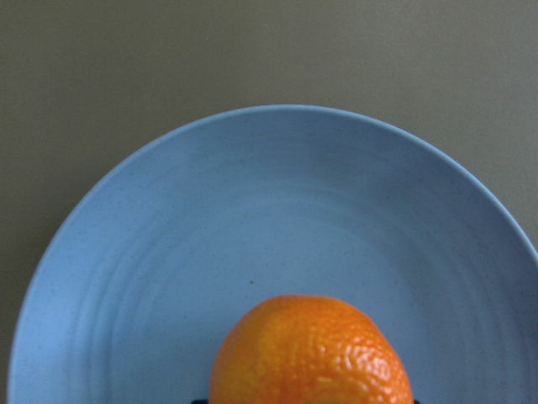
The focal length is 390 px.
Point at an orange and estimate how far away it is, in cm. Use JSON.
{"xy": [299, 349], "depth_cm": 11.5}
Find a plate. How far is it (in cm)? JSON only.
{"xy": [255, 204], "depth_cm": 19.3}
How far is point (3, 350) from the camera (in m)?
0.195
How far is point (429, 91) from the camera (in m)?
0.206
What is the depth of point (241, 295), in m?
0.188
